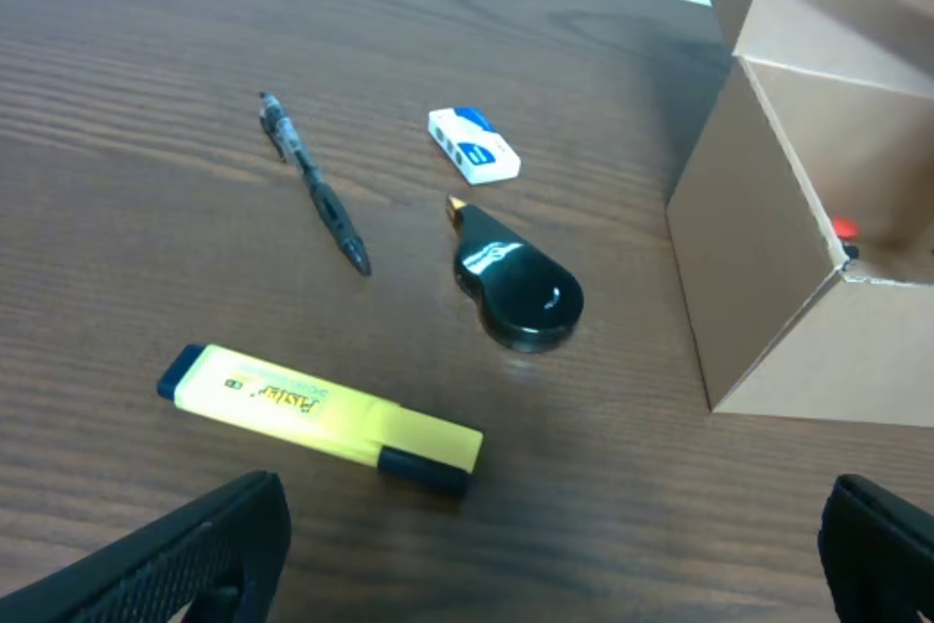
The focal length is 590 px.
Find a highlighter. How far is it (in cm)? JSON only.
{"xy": [220, 383], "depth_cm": 20.6}
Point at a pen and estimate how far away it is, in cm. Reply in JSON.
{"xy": [272, 117], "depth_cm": 30.9}
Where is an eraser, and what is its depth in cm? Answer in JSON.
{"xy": [480, 153], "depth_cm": 31.5}
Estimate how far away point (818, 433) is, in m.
0.27
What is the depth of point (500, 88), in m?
0.39
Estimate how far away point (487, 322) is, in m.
0.26
